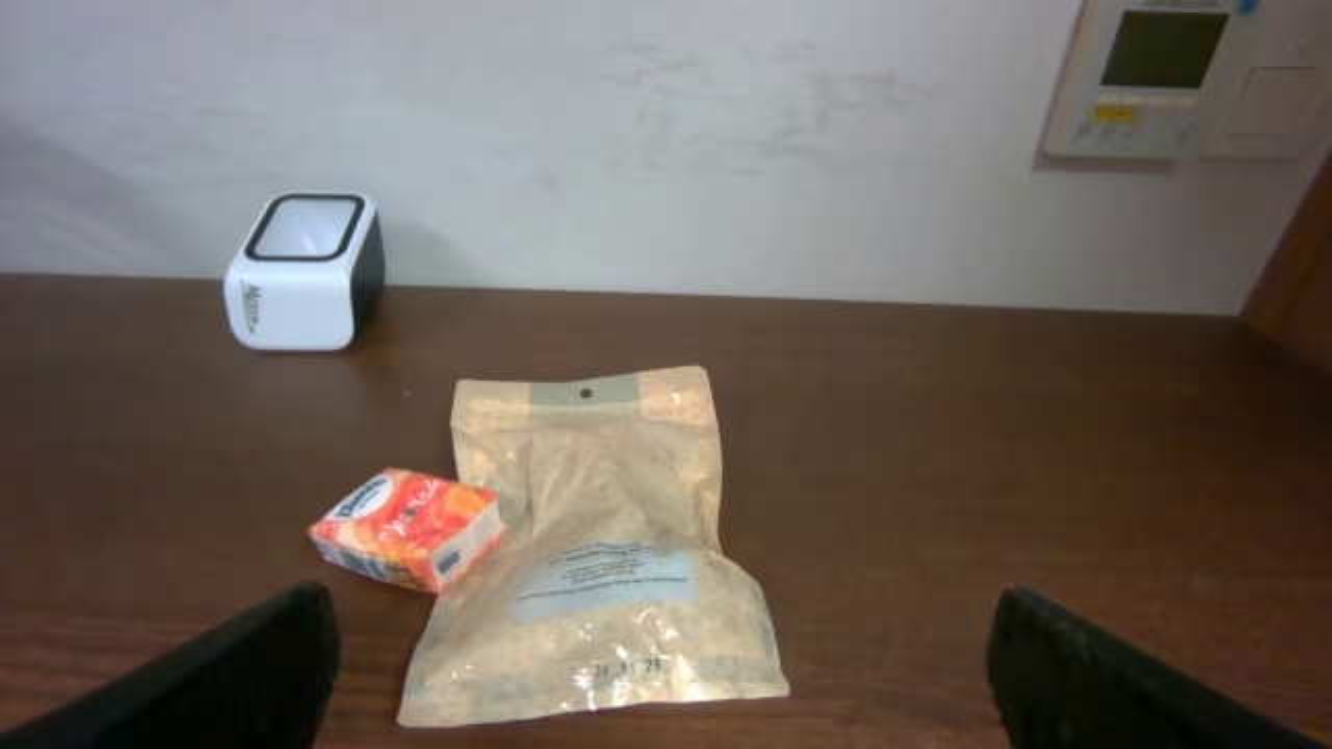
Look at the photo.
Which is nearer to bumping into the bottom border of the picture: the white barcode scanner or the beige pouch?
=> The beige pouch.
If a strip of tape covers one side edge of the picture far enough to hide the white barcode scanner but not the beige pouch, which edge is it on: right or left?
=> Left.
Would the packet seen at [413, 527] need a longer hook than the white barcode scanner to pull it in to the camera?
=> No.
Which side of the white barcode scanner, right or left, should a spoon go if it must sit between the white barcode scanner and the beige pouch in the picture?
=> Right.
Which wording, closer to or farther from, turns 'the packet seen at [413, 527] is ___ the lens than the white barcode scanner' into an incorrect statement?
=> Farther from.
In a coordinate system for this image where y increases upward, would the white barcode scanner get a lower y value than the beige pouch?
=> No.
